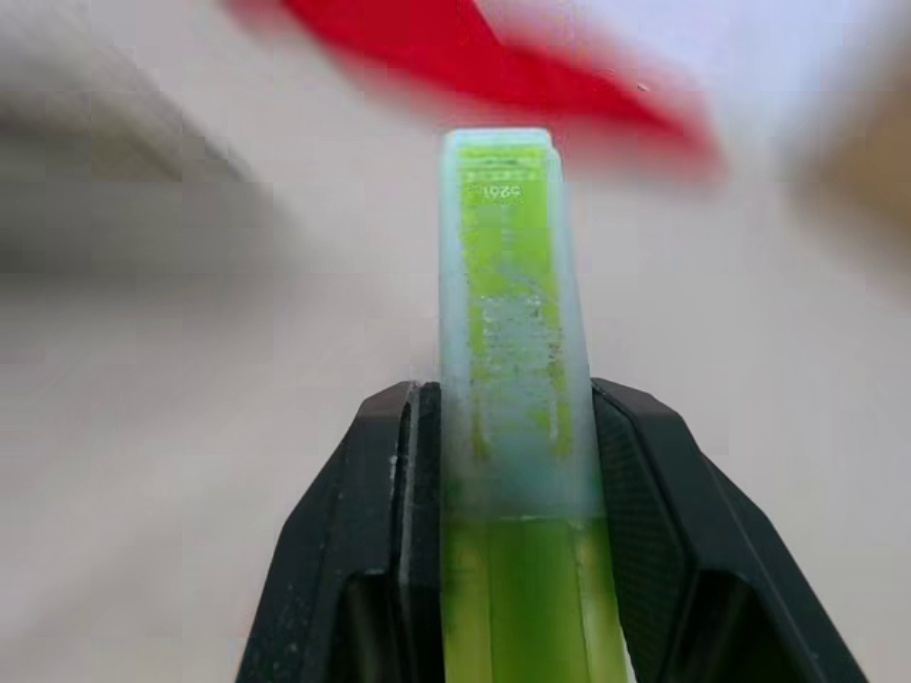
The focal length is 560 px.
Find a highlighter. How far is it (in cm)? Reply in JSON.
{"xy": [501, 327], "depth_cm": 9.1}
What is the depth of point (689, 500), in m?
0.063
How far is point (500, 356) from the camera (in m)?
0.088
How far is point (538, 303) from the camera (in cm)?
9.3
